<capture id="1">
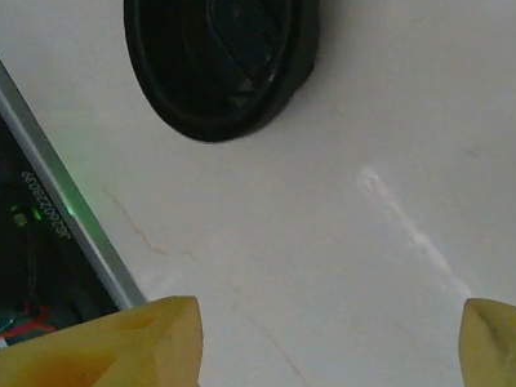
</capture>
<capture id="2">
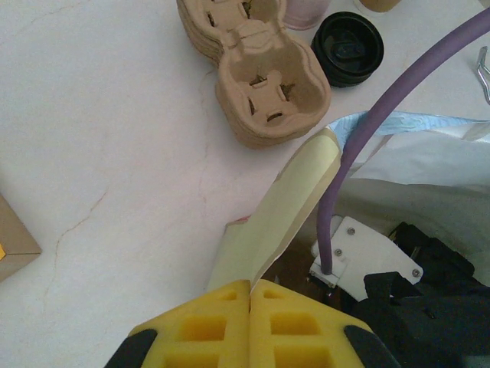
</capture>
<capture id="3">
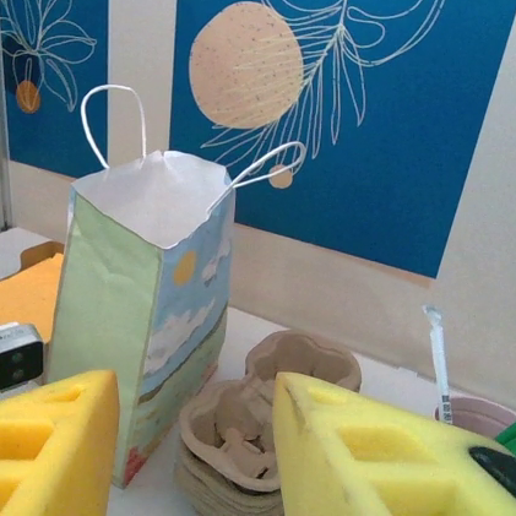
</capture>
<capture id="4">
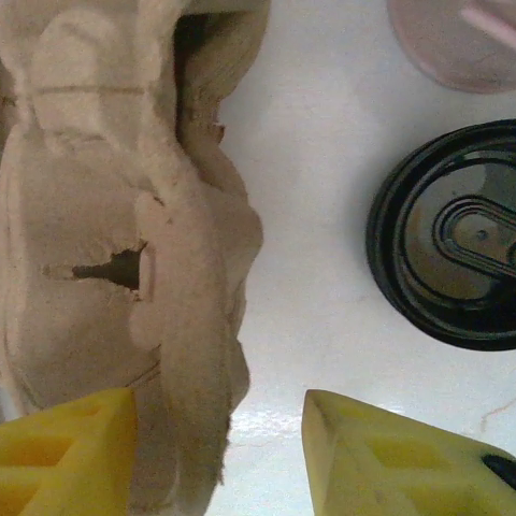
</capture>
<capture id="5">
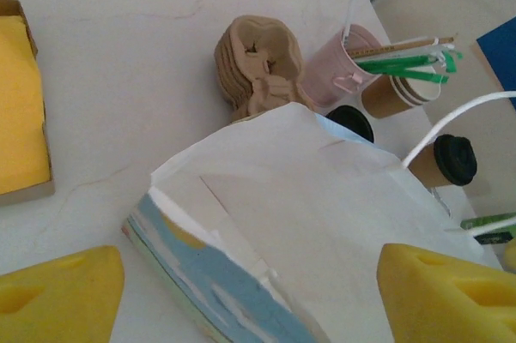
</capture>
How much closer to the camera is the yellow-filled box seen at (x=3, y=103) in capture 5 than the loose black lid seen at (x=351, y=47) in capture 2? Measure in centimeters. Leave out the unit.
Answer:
5.2
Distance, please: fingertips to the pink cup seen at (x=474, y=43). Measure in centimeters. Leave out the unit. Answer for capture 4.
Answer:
14.2
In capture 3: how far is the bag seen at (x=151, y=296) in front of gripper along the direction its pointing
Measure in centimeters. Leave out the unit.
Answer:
22.9
